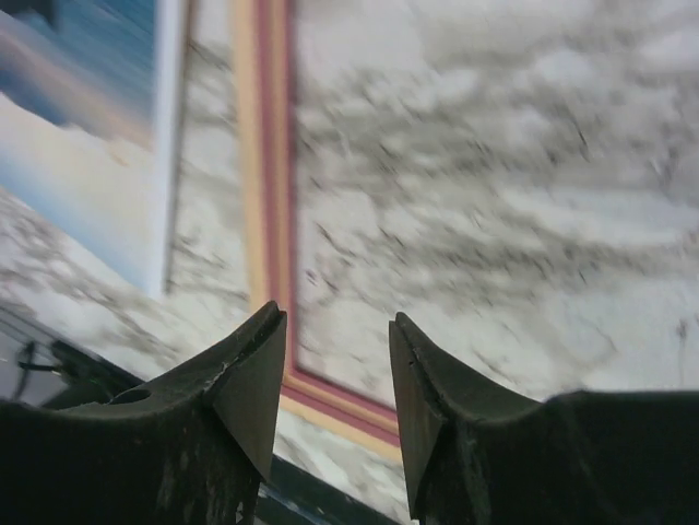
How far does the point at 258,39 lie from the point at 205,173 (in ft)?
0.321

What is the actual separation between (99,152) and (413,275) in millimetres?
253

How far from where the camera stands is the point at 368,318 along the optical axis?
0.269 m

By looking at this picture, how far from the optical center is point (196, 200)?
0.973 feet

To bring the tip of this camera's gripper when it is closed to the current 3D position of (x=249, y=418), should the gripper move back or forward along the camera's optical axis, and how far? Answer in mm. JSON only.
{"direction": "back", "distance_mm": 48}

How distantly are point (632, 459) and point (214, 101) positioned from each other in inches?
10.53

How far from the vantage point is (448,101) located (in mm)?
190

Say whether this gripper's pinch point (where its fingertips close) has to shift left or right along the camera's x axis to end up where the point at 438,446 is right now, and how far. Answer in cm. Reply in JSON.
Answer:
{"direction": "right", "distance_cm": 1.9}

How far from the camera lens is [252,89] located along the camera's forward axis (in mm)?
227

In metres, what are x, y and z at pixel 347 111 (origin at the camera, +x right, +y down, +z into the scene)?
(-0.003, -0.077, 0.214)

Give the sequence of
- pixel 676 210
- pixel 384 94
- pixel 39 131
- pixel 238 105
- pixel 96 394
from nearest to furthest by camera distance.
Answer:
pixel 676 210
pixel 384 94
pixel 238 105
pixel 39 131
pixel 96 394

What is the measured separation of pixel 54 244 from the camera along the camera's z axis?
16.68 inches

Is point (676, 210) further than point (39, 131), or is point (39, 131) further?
point (39, 131)

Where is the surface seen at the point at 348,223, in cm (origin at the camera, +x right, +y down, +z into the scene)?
(-0.2, -2.4, 24.5)

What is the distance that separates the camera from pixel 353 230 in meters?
0.245

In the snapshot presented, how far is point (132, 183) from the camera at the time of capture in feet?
1.031

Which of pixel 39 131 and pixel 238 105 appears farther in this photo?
pixel 39 131

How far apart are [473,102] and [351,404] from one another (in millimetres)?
216

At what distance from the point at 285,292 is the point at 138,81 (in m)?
0.163

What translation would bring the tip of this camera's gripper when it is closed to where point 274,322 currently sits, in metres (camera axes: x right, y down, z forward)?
(-0.018, -0.002, -0.018)

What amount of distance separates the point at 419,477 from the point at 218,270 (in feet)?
0.862

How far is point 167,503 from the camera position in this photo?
63 millimetres

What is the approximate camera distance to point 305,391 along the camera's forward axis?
12.95 inches

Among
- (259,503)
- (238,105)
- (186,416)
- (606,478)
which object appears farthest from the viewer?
(259,503)

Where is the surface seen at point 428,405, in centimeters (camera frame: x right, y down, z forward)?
(1.3, 2.4, 7.3)

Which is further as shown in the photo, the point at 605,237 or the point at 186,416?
the point at 605,237

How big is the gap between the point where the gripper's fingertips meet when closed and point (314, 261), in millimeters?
124
